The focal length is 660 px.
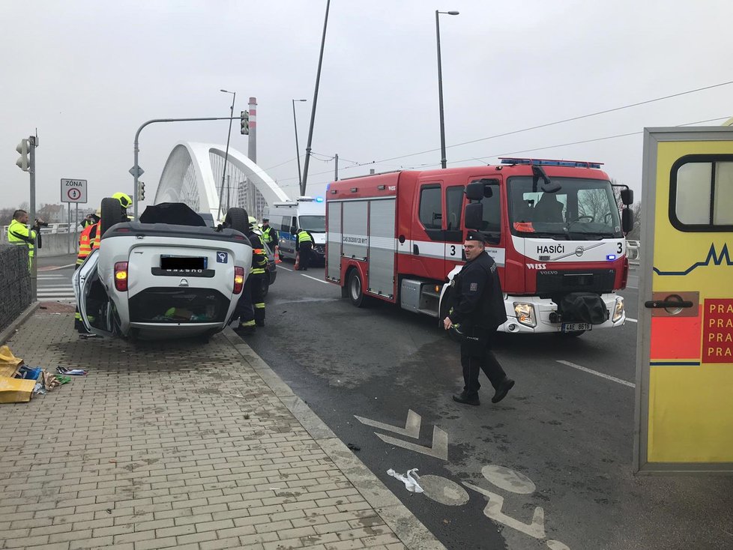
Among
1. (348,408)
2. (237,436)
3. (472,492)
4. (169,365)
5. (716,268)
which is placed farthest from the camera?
(169,365)

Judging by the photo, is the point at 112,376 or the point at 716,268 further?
the point at 112,376

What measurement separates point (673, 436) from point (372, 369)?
15.6 feet

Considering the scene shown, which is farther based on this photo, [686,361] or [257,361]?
[257,361]

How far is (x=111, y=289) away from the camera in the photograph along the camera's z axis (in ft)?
24.9

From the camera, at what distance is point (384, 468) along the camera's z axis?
4984mm

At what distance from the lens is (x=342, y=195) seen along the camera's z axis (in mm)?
14250

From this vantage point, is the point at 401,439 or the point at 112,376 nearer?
the point at 401,439

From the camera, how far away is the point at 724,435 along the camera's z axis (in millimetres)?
3906

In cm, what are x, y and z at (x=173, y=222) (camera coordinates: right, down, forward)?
(-256, -69, 880)

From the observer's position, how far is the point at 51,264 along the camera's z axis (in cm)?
2695

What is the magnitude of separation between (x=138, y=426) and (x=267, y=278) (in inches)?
272

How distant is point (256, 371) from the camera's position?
7660 millimetres

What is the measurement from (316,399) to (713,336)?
13.5ft

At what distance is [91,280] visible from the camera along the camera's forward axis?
8367 millimetres

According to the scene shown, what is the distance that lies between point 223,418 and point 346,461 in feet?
4.93

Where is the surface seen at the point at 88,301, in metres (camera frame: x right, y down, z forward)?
(-3.51, 0.34, 8.34)

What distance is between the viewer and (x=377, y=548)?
141 inches

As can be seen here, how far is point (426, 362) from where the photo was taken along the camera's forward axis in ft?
28.9

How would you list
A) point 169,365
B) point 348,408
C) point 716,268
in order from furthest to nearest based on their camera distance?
point 169,365
point 348,408
point 716,268

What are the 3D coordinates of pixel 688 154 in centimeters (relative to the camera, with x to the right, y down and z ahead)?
(184, -69, 379)

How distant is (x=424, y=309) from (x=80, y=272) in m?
5.23

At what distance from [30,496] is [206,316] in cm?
412
